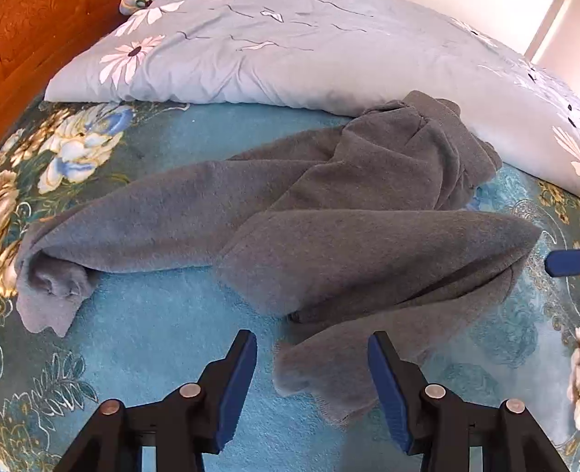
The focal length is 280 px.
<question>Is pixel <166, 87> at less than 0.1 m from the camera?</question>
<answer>No</answer>
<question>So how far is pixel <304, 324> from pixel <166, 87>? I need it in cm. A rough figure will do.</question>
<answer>38 cm</answer>
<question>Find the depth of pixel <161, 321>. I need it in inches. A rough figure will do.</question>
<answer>9 in</answer>
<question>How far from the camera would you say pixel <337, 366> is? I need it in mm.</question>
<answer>153 mm</answer>
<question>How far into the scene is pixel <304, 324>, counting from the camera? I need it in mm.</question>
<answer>214 mm</answer>
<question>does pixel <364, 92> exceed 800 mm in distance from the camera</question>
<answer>No</answer>
